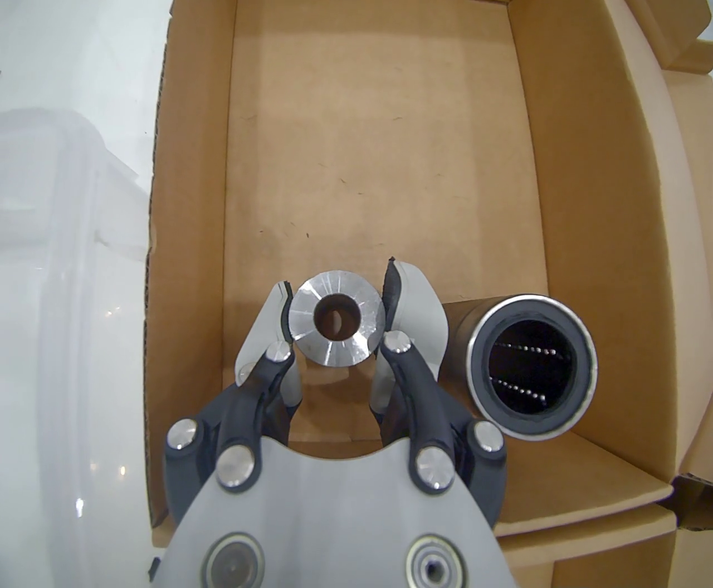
how far away is the dark cylindrical linear bearing at <528, 373> from the camera in this shot
[millimeters] A rough figure will do. Just the number.
Answer: 110
Depth estimate for the box floor at <378, 140>, please. [millimeters] A rough figure will do. Just the number.
Answer: 170
i need the depth for the point at <376, 223>
[millimeters] A rough figure will do. Just the number.
Answer: 166
More than 200 mm between the camera and the point at <170, 108>? True or false?
Answer: False.
Give me the depth of the point at <287, 217>. [millimeters] A rough figure will do. Just the number.
Answer: 164
What depth does the camera see the point at <76, 520> at? [millimeters] A rough figure will do. Just the number.
Answer: 145
Depth of the point at <482, 31> from the viewer? [millimeters] A rough figure will do. Just the number.
Answer: 180
